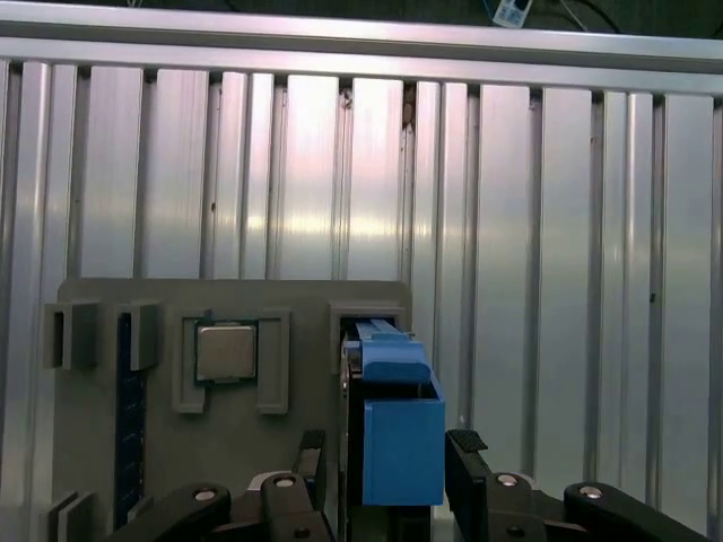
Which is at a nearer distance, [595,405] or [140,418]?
[140,418]

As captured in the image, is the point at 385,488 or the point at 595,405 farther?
the point at 595,405

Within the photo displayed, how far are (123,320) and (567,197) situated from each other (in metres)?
0.271

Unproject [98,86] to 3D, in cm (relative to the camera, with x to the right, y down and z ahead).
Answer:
(-15.9, -11.6, 27.1)

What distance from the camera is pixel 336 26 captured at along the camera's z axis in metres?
0.277

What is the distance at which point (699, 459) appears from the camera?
278 millimetres

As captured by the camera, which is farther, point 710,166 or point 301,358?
point 710,166

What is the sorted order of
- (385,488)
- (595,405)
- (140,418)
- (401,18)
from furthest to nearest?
1. (401,18)
2. (595,405)
3. (140,418)
4. (385,488)

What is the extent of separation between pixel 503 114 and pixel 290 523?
0.866ft

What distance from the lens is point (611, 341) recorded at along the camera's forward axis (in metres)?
0.280

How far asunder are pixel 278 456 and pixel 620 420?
8.35 inches

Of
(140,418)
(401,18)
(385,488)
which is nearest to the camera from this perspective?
(385,488)

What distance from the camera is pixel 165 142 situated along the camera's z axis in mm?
273

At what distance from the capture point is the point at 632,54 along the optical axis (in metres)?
0.282

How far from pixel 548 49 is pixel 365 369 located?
265mm

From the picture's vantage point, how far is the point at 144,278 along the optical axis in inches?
10.64

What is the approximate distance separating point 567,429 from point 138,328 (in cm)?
25.9

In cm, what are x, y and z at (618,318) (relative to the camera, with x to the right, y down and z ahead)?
(16.3, 2.7, 28.0)

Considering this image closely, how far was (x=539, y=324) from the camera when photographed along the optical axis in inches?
10.92

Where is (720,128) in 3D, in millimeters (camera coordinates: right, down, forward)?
(236, -97, 289)

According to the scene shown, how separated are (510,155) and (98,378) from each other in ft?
0.921

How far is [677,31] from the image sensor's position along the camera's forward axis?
3.833 ft

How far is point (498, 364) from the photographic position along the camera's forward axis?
27.6cm
